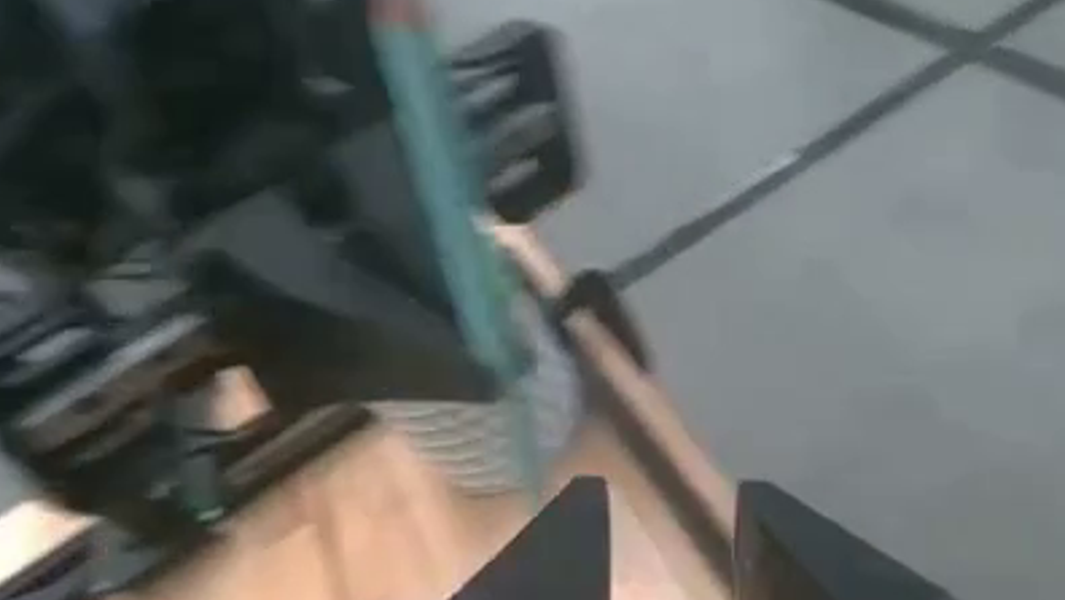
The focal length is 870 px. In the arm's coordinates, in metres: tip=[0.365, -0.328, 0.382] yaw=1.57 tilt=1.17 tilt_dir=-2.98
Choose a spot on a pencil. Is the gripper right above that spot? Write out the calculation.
Pencil: at (442, 170)
Spot straight below the gripper: below the picture
Offset right in the picture ≈ -0.029 m
Offset up in the picture ≈ 0.070 m
Picture right, in the arm's axes = (cos(yaw), sin(yaw)) = (cos(1.57), sin(1.57)) = (0.001, 1.000)
Picture up, in the arm's axes = (-sin(yaw), cos(yaw)) = (-1.000, 0.001)
Move = offset right × picture right + offset up × picture up = -0.029 × (0.001, 1.000) + 0.070 × (-1.000, 0.001) = (-0.070, -0.029) m
New position = tip + move = (0.365, -0.328) + (-0.070, -0.029) = (0.295, -0.357) m
Length of the move = √((-0.070)² + (-0.029)²) = 0.076 m
Lined up (within 0.02 m)? 0.076 ≥ 0.02, so no
